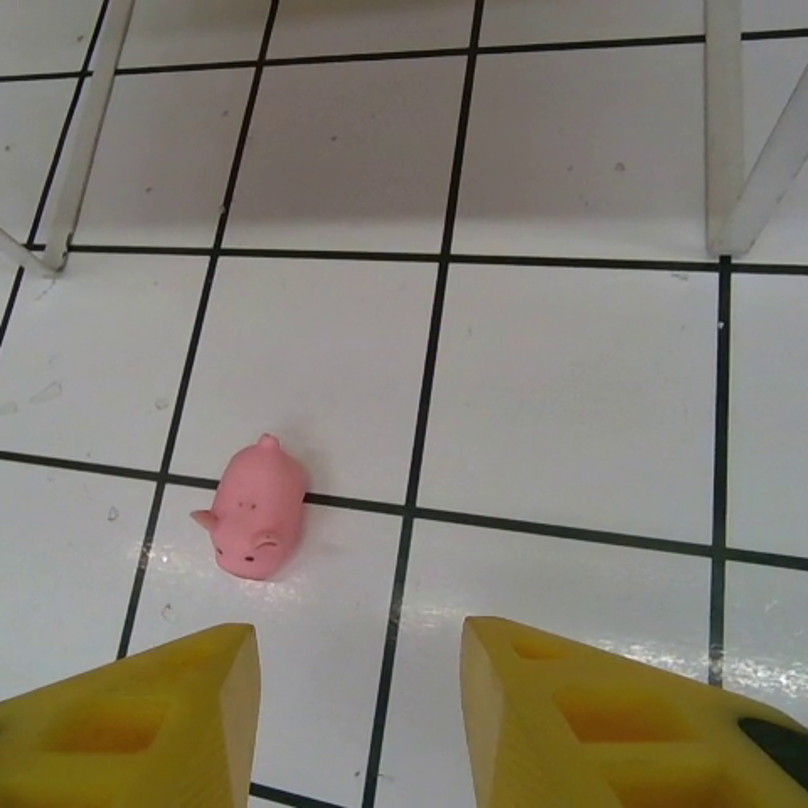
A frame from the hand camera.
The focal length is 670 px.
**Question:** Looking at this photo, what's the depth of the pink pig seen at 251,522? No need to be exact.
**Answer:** 9 inches.

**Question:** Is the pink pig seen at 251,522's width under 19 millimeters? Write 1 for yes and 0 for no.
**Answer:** 0

